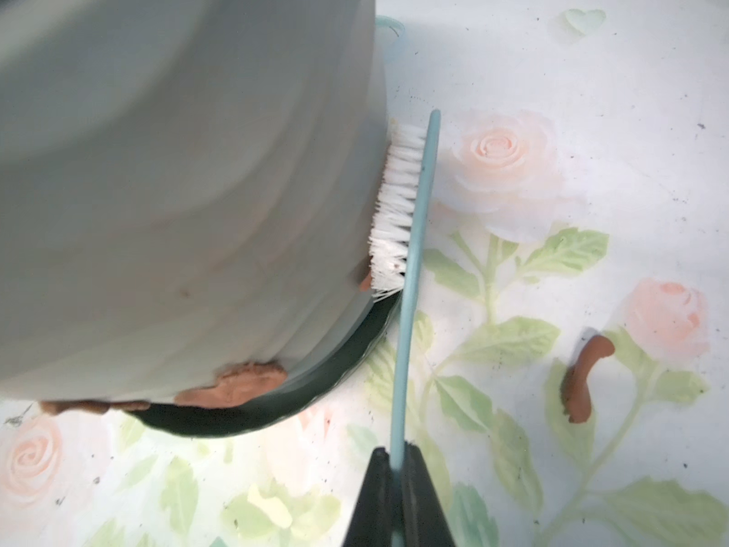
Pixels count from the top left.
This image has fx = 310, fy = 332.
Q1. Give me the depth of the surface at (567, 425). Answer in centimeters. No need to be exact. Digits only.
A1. 15

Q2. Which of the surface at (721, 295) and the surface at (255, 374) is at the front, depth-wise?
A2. surface at (255, 374)

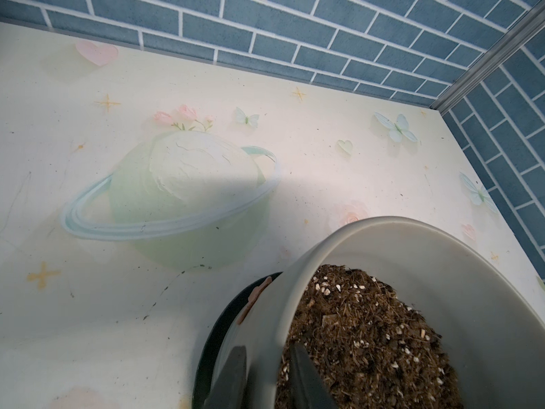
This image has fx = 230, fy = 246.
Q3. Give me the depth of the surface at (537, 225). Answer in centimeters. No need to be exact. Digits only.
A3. 51

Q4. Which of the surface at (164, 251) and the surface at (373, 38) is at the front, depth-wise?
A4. surface at (164, 251)

